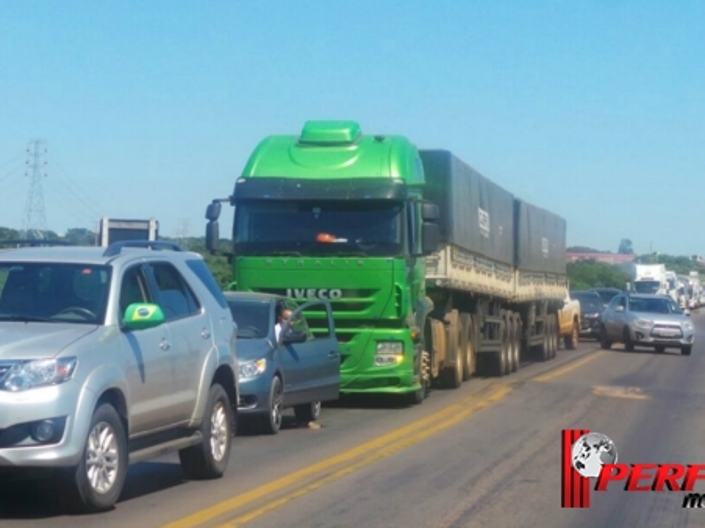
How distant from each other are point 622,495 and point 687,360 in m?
25.3

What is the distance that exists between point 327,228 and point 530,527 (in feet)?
32.2

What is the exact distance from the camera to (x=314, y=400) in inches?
657

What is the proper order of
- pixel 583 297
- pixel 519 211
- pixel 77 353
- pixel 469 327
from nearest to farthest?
pixel 77 353 → pixel 469 327 → pixel 519 211 → pixel 583 297

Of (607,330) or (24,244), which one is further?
(607,330)

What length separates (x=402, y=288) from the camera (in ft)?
61.4

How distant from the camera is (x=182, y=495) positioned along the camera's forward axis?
419 inches

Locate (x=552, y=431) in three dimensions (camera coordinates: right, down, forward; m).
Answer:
(2.43, 2.04, 16.22)

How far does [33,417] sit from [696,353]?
33379 mm

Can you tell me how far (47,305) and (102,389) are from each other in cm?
99

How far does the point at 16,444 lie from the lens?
28.9 ft

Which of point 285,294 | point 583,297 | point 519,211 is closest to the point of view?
point 285,294

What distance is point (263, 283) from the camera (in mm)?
18954

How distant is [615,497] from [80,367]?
4653 millimetres

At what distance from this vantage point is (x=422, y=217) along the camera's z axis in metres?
19.2

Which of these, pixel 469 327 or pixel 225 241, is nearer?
pixel 225 241

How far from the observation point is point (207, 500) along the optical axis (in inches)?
410

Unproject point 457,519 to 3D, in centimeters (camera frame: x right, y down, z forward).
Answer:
(77, 187, 978)

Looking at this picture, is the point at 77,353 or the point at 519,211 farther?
the point at 519,211

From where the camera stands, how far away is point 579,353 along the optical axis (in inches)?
1506

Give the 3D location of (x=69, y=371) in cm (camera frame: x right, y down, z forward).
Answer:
(-190, 72, 904)

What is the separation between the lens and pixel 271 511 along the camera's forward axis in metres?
9.90

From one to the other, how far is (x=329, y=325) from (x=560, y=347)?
2650cm
